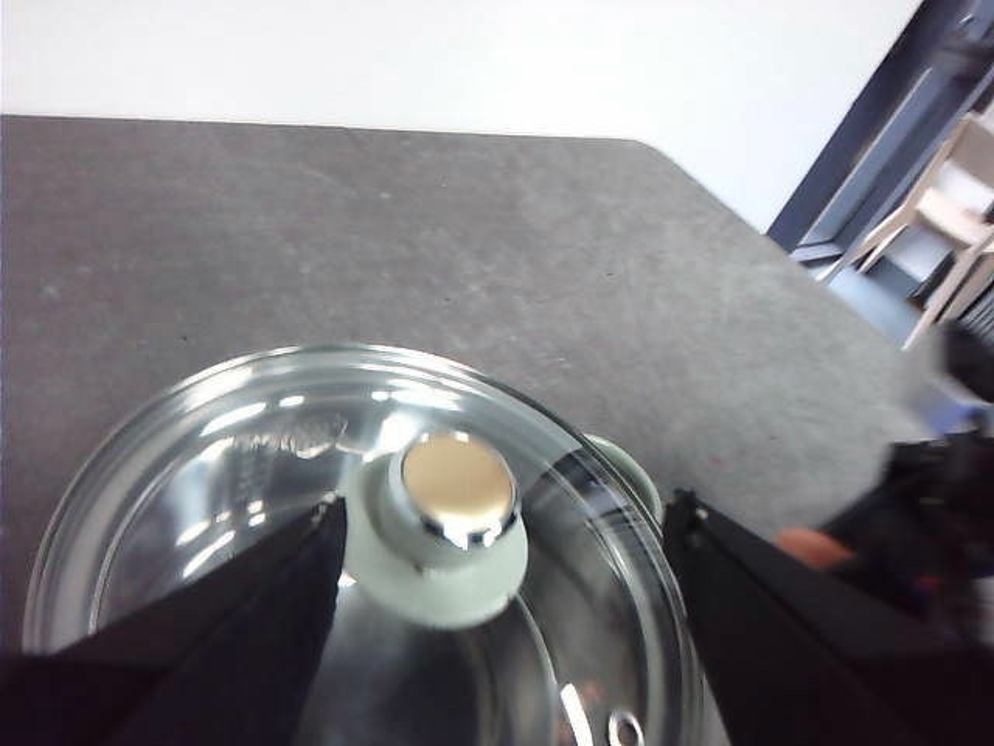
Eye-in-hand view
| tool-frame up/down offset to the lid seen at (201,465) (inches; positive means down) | 2.7 |
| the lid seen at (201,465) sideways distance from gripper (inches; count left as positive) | 5.1 |
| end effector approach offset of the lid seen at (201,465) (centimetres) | 14.9 |
